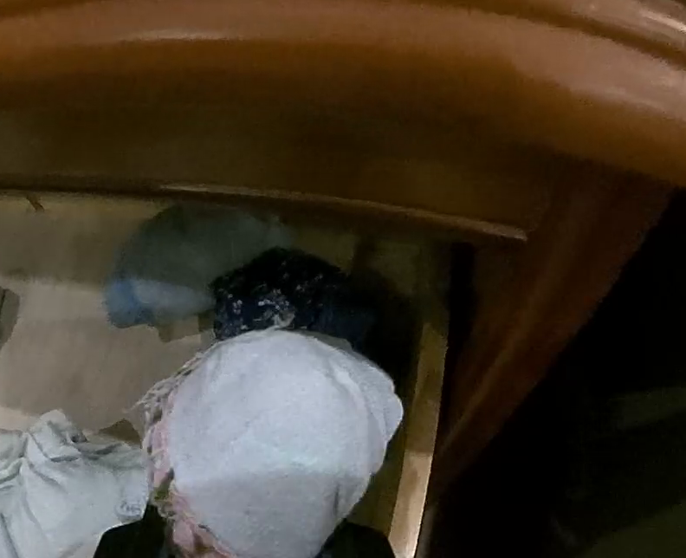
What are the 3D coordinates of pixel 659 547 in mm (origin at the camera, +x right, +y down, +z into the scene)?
(163, 121, 204)

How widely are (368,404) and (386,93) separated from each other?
2.21 inches

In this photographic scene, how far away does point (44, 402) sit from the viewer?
0.249 meters

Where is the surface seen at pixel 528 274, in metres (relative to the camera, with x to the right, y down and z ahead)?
(0.055, -0.002, 0.152)

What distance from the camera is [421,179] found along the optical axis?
0.421 ft

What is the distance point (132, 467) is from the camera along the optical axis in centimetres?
19.9

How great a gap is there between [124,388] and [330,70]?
0.763ft

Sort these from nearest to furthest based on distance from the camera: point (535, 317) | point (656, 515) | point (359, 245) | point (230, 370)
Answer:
point (230, 370), point (535, 317), point (656, 515), point (359, 245)

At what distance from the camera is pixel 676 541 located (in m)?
0.192

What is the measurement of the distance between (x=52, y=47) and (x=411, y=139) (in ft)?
0.251

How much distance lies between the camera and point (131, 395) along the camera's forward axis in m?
0.253

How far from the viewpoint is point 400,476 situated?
6.75 inches

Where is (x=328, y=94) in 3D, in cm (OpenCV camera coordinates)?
(-0.1, -2.6, 7.3)

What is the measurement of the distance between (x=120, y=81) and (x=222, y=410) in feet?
0.195

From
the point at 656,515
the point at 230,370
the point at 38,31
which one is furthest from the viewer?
the point at 656,515

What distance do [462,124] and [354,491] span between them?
6.5 cm

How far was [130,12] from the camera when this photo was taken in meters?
0.068

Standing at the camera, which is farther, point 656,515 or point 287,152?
point 656,515

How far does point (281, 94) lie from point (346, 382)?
5.2cm

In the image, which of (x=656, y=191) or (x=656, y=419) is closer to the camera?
(x=656, y=191)

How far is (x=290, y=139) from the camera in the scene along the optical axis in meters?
0.123

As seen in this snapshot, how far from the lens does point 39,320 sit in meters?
0.277

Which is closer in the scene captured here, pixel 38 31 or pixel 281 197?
pixel 38 31
